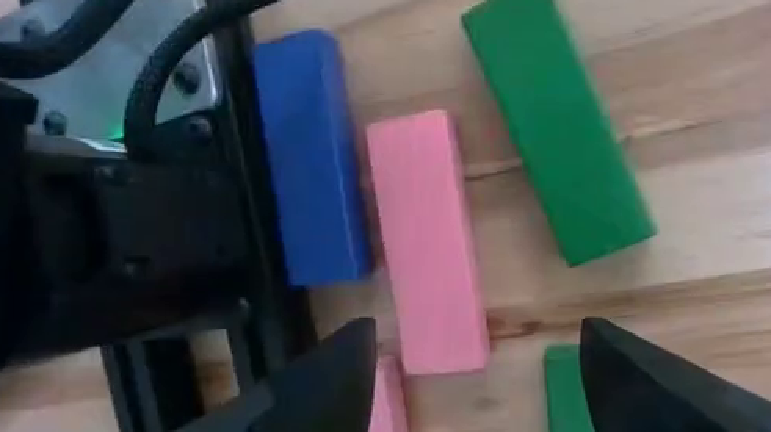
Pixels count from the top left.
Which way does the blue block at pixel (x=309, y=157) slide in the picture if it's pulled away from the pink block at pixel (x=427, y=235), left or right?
left

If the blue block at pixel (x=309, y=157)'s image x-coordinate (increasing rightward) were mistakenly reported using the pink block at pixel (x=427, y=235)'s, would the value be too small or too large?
too large

